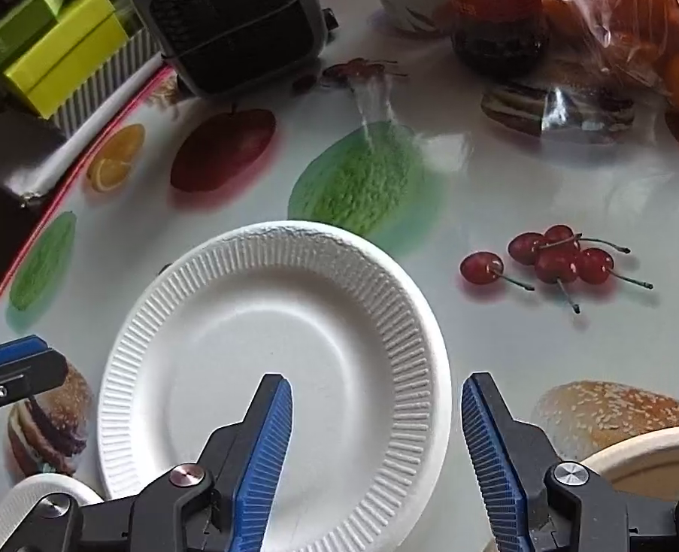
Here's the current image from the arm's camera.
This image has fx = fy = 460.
Operator: dist the spot at pixel 134,386 to the white plate at 323,407 in inches? A rough figure will do. Don't use digits.
Robot: four inches
Operator: how far the spot at pixel 664,272 from the spot at pixel 666,69
Measure in inches. A rough figure will do. Don't use digits.
Robot: five inches
Operator: What is the depth value of the white plate at 323,407 in inches? A rough figure will do. Don't use digits.
Robot: eight inches
Operator: For this image, determine the depth of the spot at pixel 174,512. Measure in inches. A rough figure will do. Don't use digits.
Robot: three inches
Operator: Estimate the distance between the camera and the spot at pixel 310,41. Measure in inches. A rough figure will do. Don't use digits.
Robot: twelve inches
Operator: The spot at pixel 664,272 and the spot at pixel 134,386: which of them is farther from the lens?
Robot: the spot at pixel 134,386
